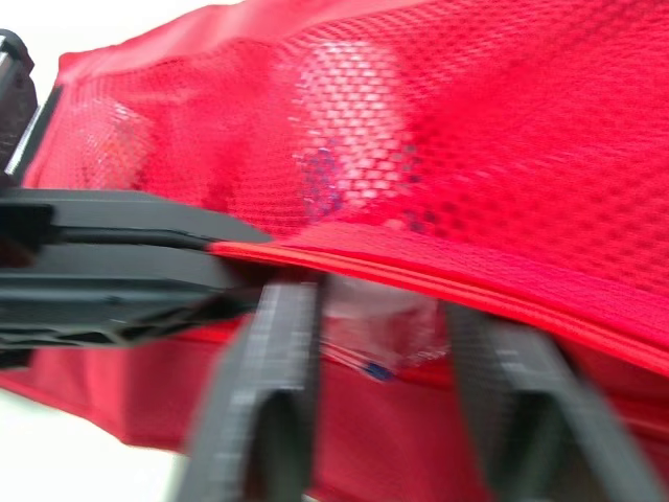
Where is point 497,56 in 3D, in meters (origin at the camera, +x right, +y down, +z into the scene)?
(0.047, -0.055, 0.117)

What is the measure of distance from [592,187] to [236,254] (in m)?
0.079

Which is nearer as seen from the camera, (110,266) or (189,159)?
(110,266)

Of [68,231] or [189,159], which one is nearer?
[68,231]

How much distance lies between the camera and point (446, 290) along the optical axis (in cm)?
6.2

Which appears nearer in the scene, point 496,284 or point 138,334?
point 496,284

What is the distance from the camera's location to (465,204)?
0.097 meters

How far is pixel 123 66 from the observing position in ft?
0.611

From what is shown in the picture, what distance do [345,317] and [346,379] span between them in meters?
0.019

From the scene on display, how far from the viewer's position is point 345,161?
4.59 inches

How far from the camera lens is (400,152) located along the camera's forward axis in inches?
4.46

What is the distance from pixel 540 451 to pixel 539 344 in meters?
0.016

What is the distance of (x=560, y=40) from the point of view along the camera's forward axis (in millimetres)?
112

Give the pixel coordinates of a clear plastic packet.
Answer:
[376,328]

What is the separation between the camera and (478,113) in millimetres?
113

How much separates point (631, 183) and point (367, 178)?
0.061m

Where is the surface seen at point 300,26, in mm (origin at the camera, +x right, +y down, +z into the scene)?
(-12, -83, 152)

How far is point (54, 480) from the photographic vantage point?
146 millimetres
